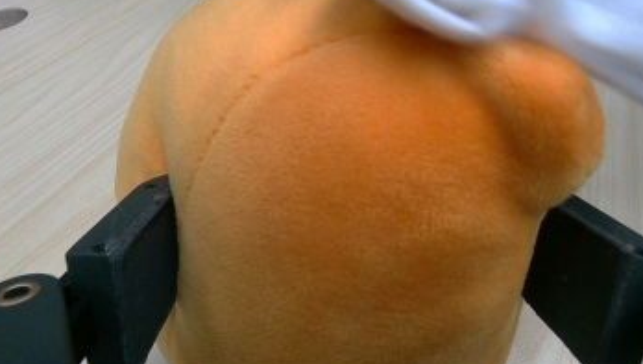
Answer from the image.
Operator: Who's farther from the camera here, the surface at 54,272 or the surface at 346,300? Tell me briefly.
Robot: Probably the surface at 54,272.
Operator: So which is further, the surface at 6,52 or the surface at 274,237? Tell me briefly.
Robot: That would be the surface at 6,52.
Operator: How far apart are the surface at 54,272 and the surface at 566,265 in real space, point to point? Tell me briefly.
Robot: Around 186 millimetres, point to point.
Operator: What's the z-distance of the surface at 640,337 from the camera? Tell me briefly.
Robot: Somewhere near 70 millimetres.
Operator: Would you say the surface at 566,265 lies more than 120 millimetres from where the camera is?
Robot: No.
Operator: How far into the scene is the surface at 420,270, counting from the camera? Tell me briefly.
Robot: Estimated at 62 millimetres.
